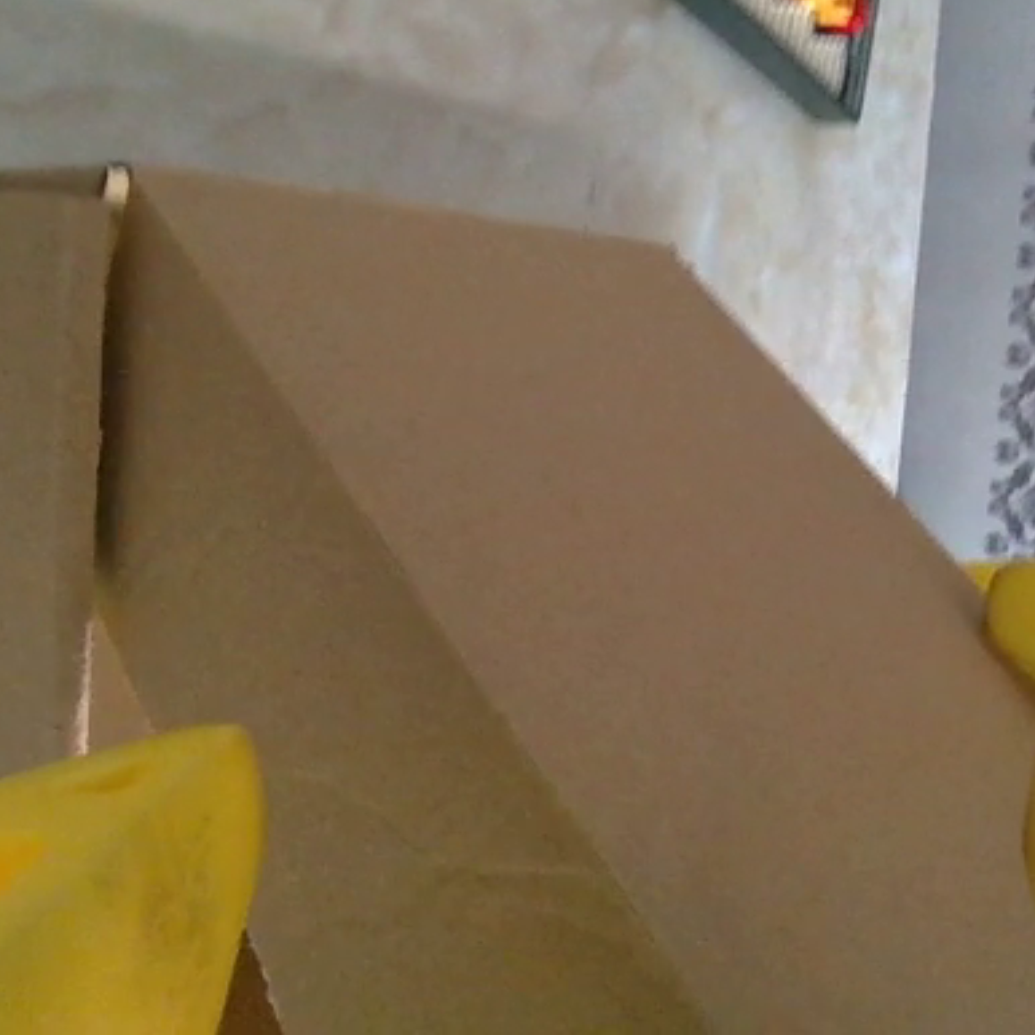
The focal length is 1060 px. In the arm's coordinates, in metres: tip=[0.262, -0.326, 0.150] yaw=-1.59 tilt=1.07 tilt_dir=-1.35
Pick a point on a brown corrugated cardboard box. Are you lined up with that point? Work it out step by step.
Brown corrugated cardboard box: pixel (644, 738)
Going straight down, the gripper lands at: (10, 565)
Error right in the picture ≈ 0.021 m
Error up in the picture ≈ -0.011 m
Picture right, in the arm's axes = (cos(yaw), sin(yaw)) = (cos(-1.59), sin(-1.59)) = (-0.019, -1.000)
Picture up, in the arm's axes = (-sin(yaw), cos(yaw)) = (1.000, -0.019)
Move = error right × picture right + error up × picture up = 0.021 × (-0.019, -1.000) + (-0.011) × (1.000, -0.019) = (-0.011, -0.021) m
New position = tip + move = (0.262, -0.326) + (-0.011, -0.021) = (0.251, -0.347) m
Distance to move = √((-0.011)² + (-0.021)²) = 0.024 m
Lined up (within 0.02 m)? 0.024 ≥ 0.02, so no
